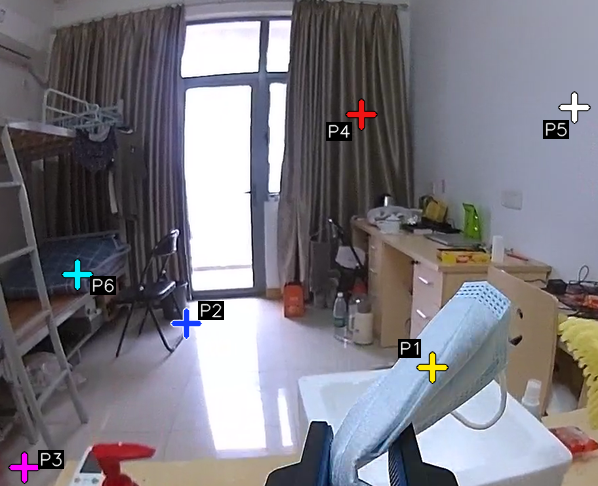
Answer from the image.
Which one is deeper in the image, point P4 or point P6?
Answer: point P4
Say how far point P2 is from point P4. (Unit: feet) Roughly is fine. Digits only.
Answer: 7
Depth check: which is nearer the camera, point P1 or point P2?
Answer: point P1
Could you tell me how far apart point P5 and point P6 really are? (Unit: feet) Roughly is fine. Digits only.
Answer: 10
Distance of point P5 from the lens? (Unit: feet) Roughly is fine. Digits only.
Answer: 5
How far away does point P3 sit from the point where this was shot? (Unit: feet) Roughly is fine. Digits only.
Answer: 4
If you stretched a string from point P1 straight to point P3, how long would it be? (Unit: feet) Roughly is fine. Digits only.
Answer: 6
